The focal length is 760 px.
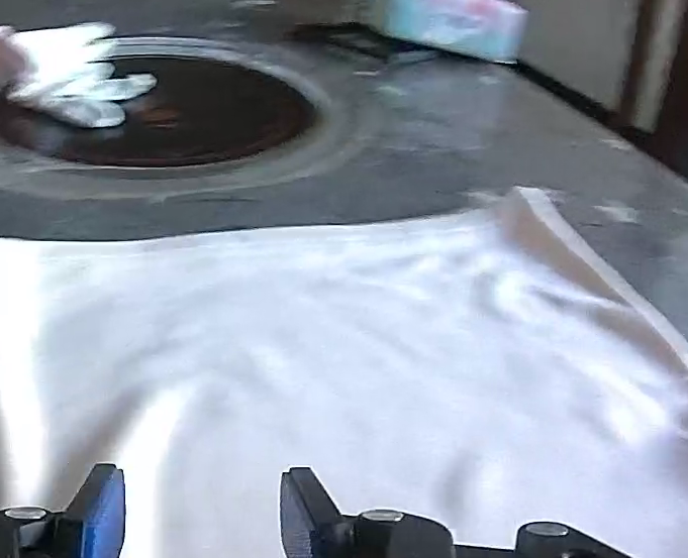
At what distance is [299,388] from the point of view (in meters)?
0.264

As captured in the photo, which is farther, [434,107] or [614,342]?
[434,107]

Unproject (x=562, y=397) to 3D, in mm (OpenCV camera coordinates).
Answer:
(86, 45, 282)

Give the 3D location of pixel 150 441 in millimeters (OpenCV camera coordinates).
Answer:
(-60, 52, 228)

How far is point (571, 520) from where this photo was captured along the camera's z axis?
230mm

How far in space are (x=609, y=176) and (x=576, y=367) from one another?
24.2cm

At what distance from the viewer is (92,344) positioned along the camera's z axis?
26.4 centimetres

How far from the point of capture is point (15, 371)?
24.1 cm

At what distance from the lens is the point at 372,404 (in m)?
0.264

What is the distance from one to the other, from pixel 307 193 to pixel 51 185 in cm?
14.0

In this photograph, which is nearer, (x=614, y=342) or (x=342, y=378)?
(x=342, y=378)

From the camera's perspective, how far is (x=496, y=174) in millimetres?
464

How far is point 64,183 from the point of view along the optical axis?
0.382 m

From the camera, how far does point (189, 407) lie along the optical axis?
24.5cm

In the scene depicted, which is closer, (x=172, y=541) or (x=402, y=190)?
(x=172, y=541)

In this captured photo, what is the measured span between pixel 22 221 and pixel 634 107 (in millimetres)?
2264

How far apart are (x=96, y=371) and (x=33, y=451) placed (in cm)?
4.5
